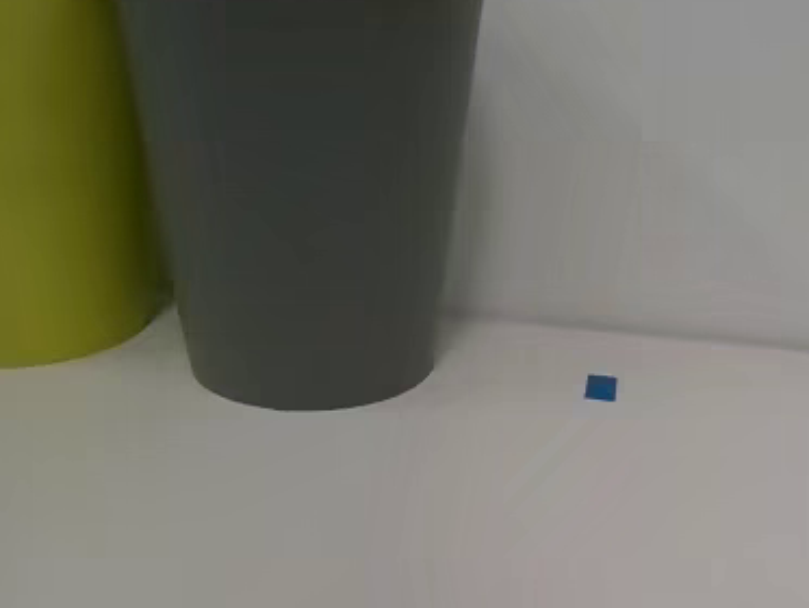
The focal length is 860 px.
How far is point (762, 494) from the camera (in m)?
0.433
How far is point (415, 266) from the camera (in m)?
0.485
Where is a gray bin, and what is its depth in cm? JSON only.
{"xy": [304, 174], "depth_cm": 42.7}
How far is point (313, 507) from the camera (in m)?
0.403
